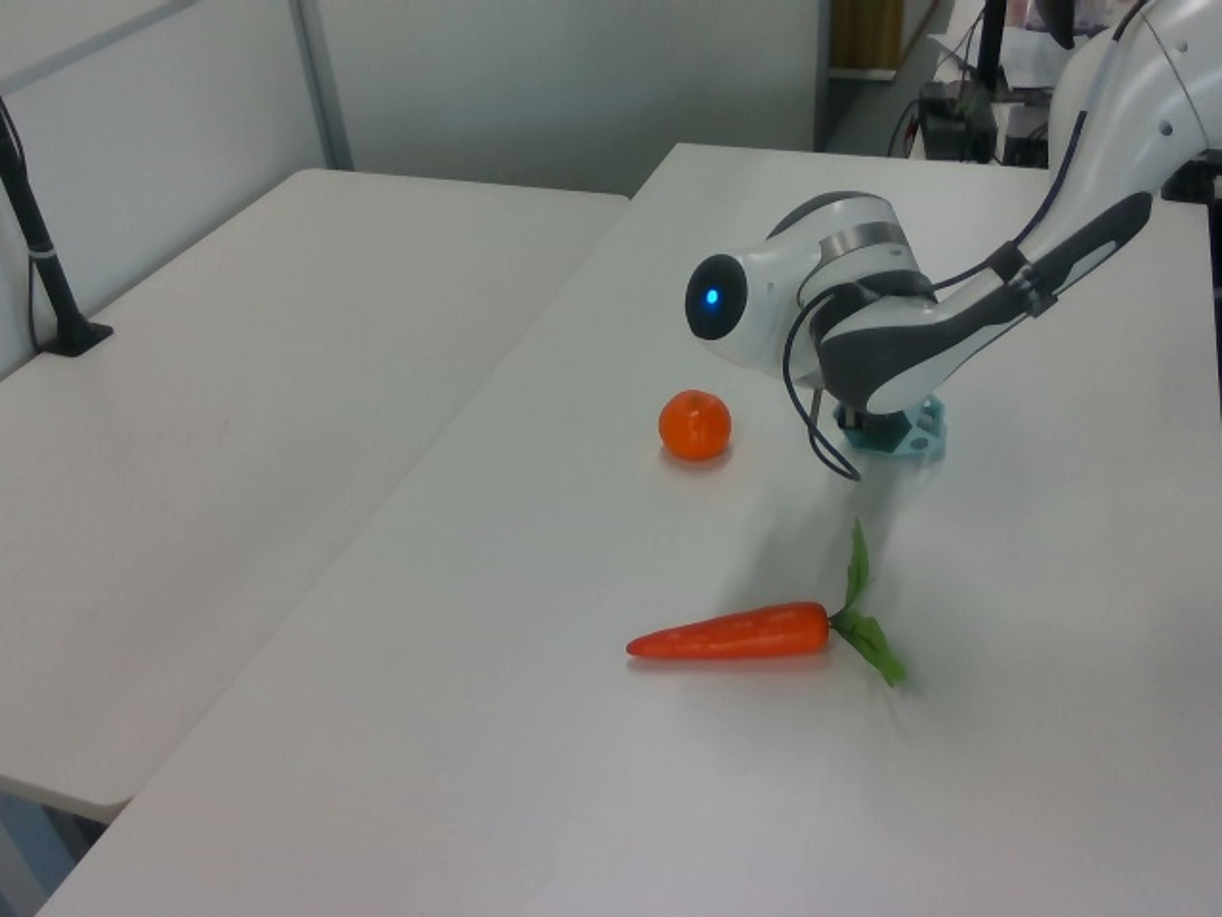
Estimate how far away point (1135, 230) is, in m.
0.825
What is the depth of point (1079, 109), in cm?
80.8
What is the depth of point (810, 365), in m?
0.995
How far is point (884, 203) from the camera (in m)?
0.913
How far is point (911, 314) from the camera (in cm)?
85.9
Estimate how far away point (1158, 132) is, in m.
0.789
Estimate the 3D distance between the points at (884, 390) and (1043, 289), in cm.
13.2
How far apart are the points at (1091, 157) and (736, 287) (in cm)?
26.5
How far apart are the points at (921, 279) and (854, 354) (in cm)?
8.3
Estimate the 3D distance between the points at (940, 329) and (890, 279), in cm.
5.5
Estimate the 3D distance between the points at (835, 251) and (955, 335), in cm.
11.3
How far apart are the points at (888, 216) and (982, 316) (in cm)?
11.9
